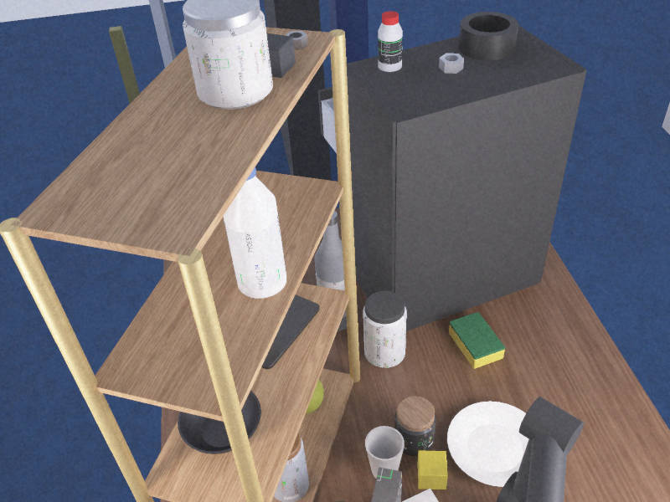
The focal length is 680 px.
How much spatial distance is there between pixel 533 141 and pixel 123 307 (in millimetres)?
2051

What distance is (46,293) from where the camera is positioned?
2.226 ft

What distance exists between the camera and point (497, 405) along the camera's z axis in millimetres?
1306

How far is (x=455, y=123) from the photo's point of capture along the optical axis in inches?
45.89

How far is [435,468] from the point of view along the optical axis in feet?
3.88

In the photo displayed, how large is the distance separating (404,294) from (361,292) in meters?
0.20

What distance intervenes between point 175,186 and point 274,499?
2.425 feet

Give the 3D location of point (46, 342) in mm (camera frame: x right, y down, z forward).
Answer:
(-1154, 367, 2707)

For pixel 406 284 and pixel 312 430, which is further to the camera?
pixel 406 284

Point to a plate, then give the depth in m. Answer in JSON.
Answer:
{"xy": [487, 441], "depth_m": 1.268}

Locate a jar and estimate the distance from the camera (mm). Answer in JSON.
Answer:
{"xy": [228, 52], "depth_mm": 710}

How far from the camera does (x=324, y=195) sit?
40.89 inches

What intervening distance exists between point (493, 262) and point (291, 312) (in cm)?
50.2

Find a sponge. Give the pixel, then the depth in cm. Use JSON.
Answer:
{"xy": [476, 340], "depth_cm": 140.8}

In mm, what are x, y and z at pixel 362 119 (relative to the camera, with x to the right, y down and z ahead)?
(50, -243, 1245)

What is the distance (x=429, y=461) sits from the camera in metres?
1.19

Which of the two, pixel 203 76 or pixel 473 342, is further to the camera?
pixel 473 342

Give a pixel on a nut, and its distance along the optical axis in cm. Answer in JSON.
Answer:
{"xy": [298, 38], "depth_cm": 85.7}

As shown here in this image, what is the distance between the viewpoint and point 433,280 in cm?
141.0

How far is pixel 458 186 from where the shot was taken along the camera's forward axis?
1.27 m
